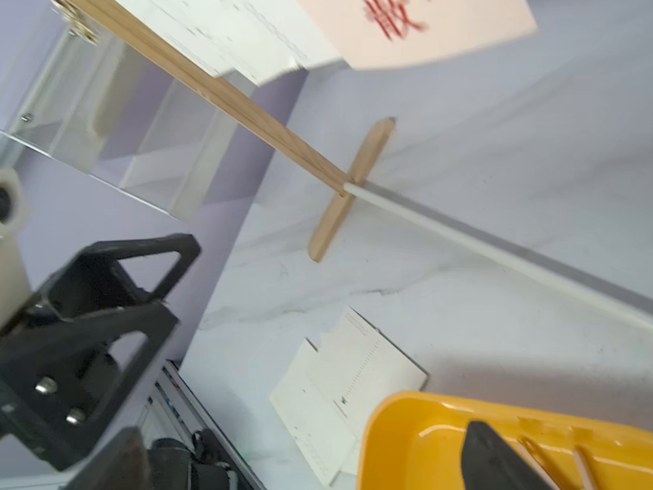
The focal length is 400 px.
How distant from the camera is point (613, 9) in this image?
0.438m

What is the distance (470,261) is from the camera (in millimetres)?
450

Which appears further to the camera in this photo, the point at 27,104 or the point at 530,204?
the point at 27,104

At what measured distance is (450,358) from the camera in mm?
427

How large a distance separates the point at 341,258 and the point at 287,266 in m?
0.112

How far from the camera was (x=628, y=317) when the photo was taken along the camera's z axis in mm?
342

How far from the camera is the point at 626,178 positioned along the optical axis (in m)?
0.377

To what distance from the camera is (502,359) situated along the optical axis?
0.395m

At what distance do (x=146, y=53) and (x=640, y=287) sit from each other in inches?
18.45

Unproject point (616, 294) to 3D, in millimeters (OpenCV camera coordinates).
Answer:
(237, 36, 354)

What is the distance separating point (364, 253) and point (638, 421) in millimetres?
311

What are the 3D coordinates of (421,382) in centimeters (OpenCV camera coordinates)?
(9.6, 13.1, 43.5)

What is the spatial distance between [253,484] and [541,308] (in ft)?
1.314

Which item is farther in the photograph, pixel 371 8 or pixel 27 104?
pixel 27 104

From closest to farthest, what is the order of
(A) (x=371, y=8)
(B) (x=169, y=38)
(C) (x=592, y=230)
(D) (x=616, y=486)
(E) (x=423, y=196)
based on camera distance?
(A) (x=371, y=8)
(B) (x=169, y=38)
(D) (x=616, y=486)
(C) (x=592, y=230)
(E) (x=423, y=196)

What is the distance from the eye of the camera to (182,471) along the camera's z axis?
485mm

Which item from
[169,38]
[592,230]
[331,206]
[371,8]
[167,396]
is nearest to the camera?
[371,8]

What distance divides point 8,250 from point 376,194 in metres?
0.443

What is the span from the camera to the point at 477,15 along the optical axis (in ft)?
0.449

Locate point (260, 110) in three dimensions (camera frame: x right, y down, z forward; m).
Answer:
(-0.078, -0.149, 0.460)

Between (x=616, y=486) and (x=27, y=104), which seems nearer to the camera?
(x=616, y=486)

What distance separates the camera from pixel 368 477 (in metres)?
0.376

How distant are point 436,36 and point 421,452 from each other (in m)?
0.365
